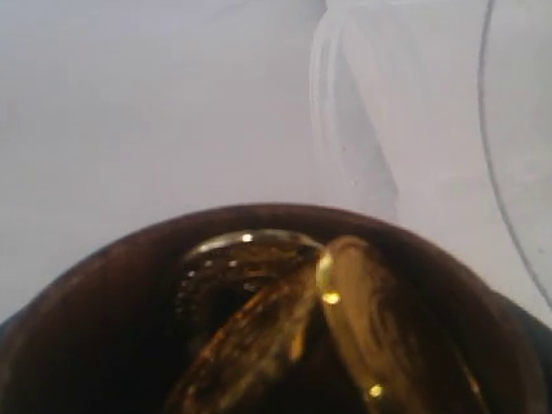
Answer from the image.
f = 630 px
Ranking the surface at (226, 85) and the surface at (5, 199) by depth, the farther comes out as the surface at (226, 85).
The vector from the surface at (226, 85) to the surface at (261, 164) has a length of 98 mm.
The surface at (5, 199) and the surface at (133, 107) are 145 mm apart.
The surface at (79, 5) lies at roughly 655 mm from the camera.
